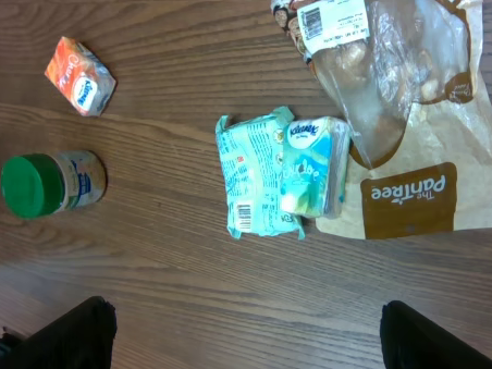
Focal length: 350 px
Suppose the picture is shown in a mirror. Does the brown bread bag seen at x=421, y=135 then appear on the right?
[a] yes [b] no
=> [b]
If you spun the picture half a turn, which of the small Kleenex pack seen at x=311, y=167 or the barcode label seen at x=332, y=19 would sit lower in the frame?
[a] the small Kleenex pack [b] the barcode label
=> [b]
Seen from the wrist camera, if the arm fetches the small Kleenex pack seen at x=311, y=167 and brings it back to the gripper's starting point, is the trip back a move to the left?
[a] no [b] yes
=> [b]
